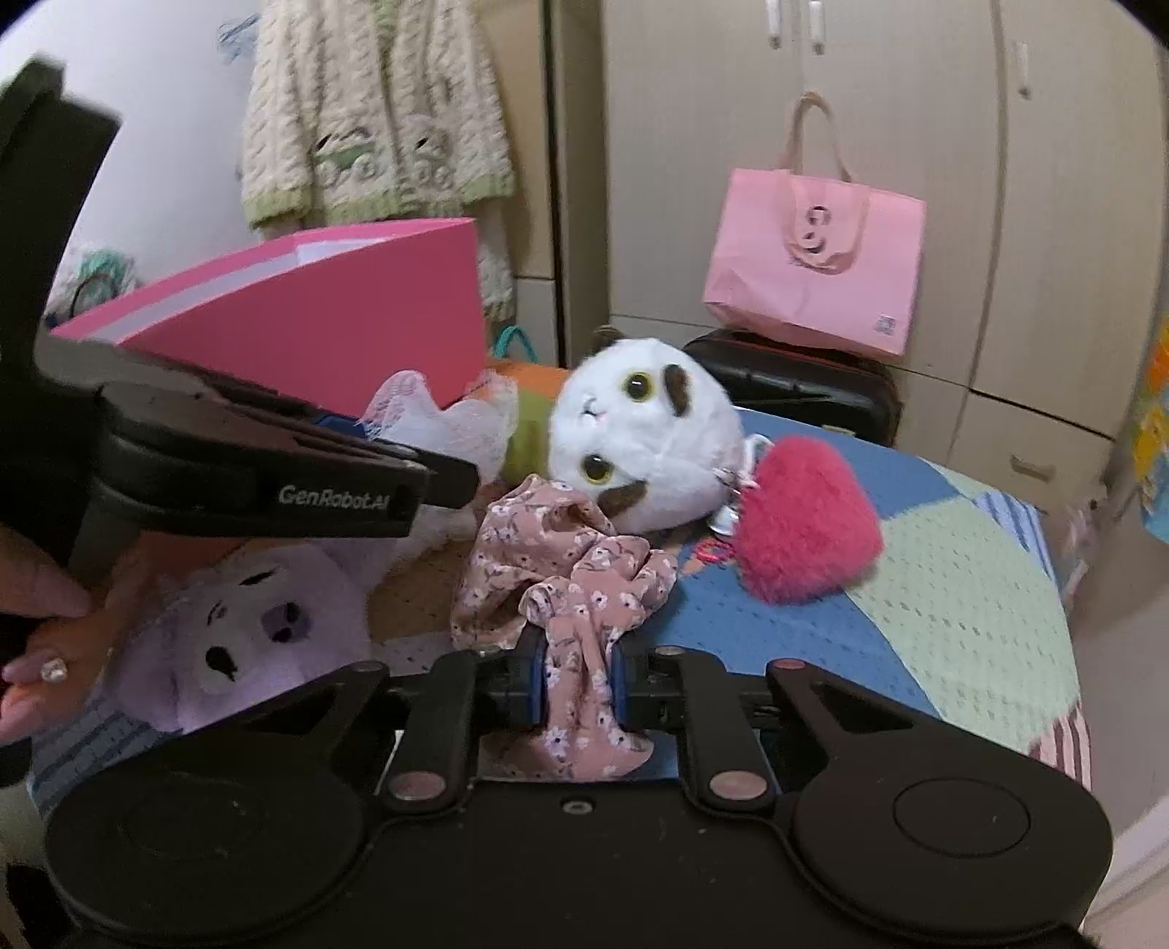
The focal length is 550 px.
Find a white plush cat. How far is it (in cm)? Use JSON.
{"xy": [643, 430], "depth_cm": 18.4}
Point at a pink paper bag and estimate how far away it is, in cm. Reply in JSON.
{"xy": [813, 261], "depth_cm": 69.5}
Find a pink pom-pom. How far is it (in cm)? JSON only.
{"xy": [809, 528], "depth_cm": 17.4}
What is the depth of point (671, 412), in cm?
18.5
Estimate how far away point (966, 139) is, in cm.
53.7
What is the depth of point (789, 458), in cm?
19.3
